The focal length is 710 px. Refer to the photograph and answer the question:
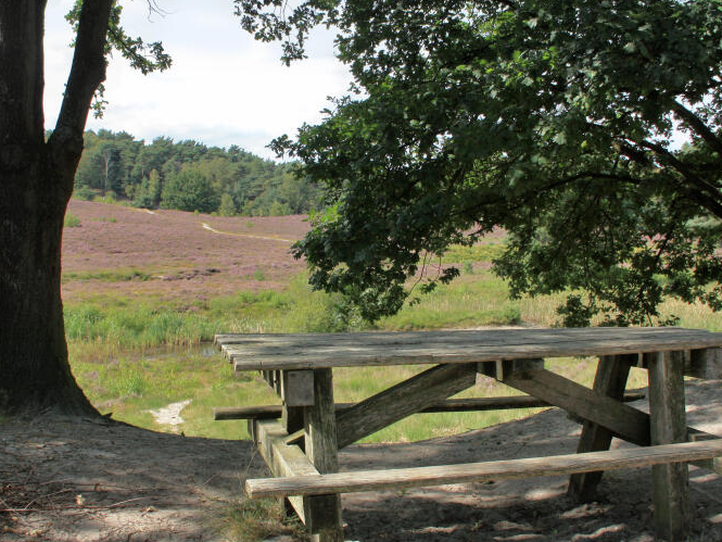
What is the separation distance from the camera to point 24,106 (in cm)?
757

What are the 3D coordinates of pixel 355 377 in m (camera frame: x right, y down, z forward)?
(-0.16, 2.88, 19.21)

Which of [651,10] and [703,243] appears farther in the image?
[703,243]

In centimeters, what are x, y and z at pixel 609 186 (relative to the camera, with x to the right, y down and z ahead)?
(355, -121, 1056)

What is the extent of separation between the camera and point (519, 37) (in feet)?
27.3

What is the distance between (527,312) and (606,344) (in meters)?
25.3

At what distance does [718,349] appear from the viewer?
4731 millimetres

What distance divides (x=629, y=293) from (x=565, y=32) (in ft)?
17.4

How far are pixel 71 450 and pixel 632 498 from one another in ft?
14.9

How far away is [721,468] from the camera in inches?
182

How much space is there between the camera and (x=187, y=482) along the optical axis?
5312mm

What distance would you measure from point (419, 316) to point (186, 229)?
33.1 m

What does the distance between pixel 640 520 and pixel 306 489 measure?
109 inches

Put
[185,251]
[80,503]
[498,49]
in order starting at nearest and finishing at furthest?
[80,503] < [498,49] < [185,251]

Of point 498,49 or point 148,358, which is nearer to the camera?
point 498,49

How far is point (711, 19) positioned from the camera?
23.5ft

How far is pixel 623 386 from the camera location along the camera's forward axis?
5.24m

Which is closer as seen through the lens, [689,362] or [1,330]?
[689,362]

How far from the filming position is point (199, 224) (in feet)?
209

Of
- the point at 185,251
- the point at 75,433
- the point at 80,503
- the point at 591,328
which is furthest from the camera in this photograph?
the point at 185,251

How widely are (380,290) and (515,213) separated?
2.55 meters

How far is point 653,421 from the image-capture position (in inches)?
191

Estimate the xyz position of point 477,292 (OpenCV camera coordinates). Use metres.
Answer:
(5.58, 1.07, 35.01)
